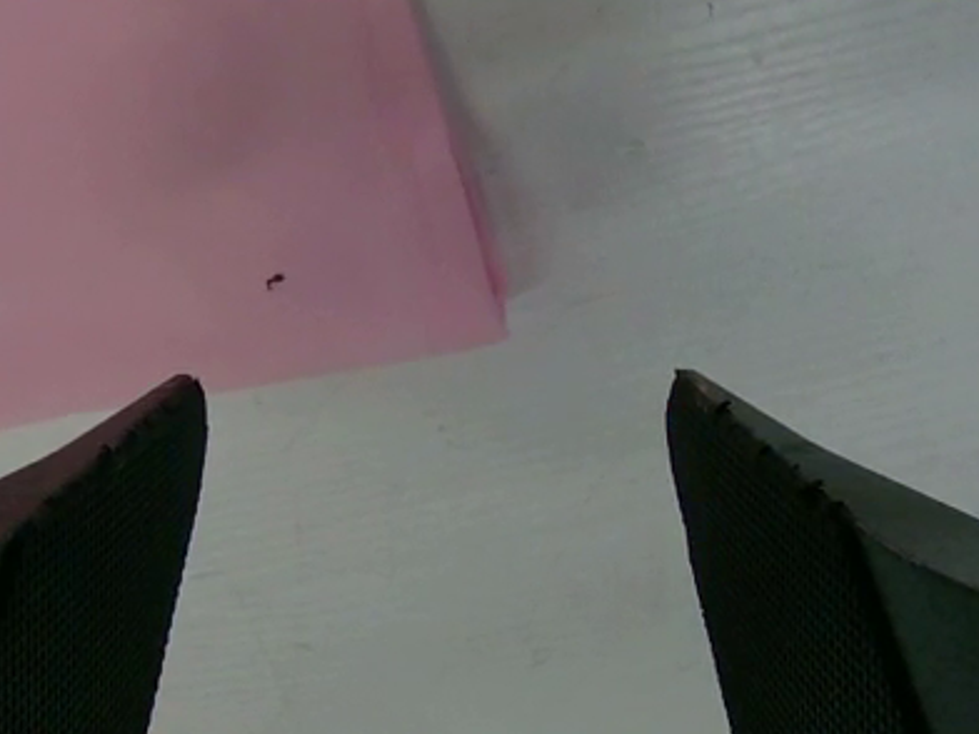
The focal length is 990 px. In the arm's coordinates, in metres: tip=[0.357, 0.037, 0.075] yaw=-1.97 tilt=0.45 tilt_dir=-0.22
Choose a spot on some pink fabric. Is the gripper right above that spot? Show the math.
Pink fabric: at (23, 53)
Where the gripper would land: (466, 215)
Gap right in the image ≈ -0.089 m
Gap up in the image ≈ 0.033 m
Image right, in the arm's axes = (cos(yaw), sin(yaw)) = (cos(-1.97), sin(-1.97)) = (-0.389, -0.921)
Image up, in the arm's axes = (-sin(yaw), cos(yaw)) = (0.921, -0.389)
Move = gap right × image right + gap up × image up = -0.089 × (-0.389, -0.921) + 0.033 × (0.921, -0.389) = (0.065, 0.069) m
Goal = tip + move = (0.357, 0.037) + (0.065, 0.069) = (0.422, 0.106) m
Length of the move = √(0.065² + 0.069²) = 0.095 m
Lined up (within 0.02 m)? 0.095 ≥ 0.02, so no
